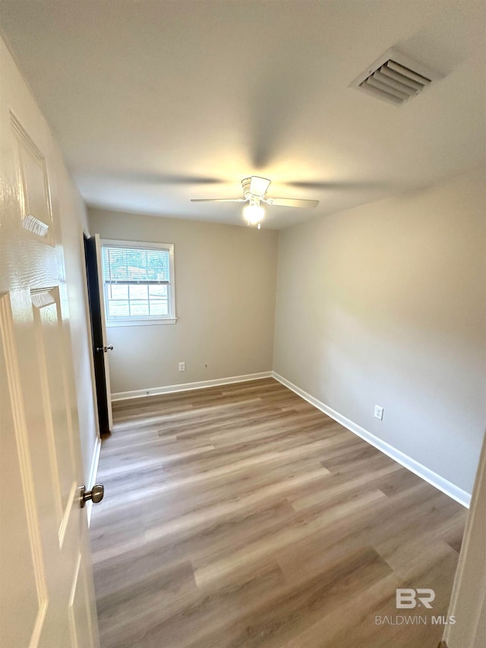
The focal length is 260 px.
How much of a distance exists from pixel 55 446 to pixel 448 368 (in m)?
2.47

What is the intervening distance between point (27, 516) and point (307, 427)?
2.82 meters

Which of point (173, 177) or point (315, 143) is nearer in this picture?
point (315, 143)

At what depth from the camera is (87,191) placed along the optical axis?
2.36 metres

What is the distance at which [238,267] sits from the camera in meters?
3.80

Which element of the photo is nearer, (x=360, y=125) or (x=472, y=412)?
(x=360, y=125)

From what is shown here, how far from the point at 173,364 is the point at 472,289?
3.29m

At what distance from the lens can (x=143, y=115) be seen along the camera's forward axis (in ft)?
4.13

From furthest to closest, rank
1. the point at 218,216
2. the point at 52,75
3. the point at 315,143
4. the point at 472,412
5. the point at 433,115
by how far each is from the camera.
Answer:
the point at 218,216, the point at 472,412, the point at 315,143, the point at 433,115, the point at 52,75

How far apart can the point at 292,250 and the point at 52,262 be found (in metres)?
3.38

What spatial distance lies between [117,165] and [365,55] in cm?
159

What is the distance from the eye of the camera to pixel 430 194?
6.72 ft

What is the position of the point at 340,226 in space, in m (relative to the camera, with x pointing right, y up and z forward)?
(1.09, 1.10, 2.89)

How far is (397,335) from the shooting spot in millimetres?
2365

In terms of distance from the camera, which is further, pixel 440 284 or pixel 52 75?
pixel 440 284

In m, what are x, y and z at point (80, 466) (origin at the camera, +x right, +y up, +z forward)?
(-0.58, -0.51, 0.93)

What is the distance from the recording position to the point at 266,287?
4.06 meters

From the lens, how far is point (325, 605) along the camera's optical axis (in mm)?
1312

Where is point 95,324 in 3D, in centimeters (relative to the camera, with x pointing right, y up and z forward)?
(-146, 0, 256)

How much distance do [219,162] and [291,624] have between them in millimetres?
2590

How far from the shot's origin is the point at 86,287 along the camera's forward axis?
90.1 inches

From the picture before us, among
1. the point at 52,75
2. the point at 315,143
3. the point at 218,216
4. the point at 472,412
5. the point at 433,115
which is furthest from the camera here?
the point at 218,216

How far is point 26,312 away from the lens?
484mm
